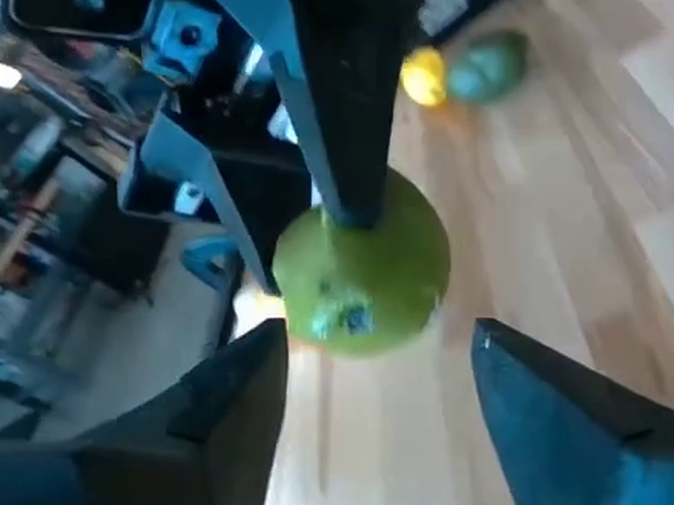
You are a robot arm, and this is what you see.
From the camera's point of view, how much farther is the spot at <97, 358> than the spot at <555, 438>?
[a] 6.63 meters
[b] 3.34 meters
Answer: [b]
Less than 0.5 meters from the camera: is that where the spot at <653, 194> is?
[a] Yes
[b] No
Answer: [a]
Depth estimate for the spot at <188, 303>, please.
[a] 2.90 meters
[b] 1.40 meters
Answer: [a]
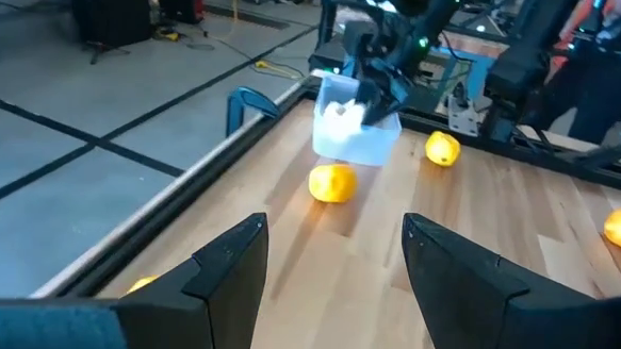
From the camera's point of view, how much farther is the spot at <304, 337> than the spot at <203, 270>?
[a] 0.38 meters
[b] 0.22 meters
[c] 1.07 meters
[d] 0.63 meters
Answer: [b]
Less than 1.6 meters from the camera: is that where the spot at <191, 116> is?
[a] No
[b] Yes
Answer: [a]
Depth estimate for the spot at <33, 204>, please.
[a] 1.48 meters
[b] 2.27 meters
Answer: [a]
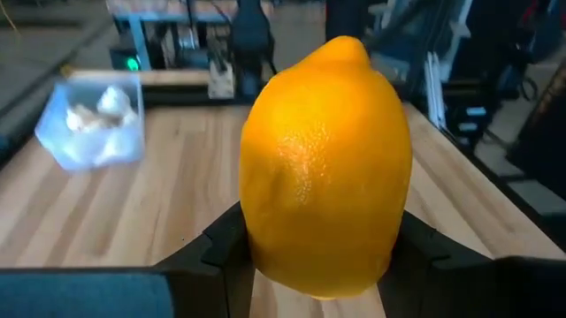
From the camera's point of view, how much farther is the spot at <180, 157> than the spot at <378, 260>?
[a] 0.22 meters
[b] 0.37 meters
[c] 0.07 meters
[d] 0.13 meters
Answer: [b]
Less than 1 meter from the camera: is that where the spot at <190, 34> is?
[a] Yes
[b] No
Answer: [b]
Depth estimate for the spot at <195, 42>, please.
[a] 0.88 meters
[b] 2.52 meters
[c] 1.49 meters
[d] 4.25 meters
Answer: [b]
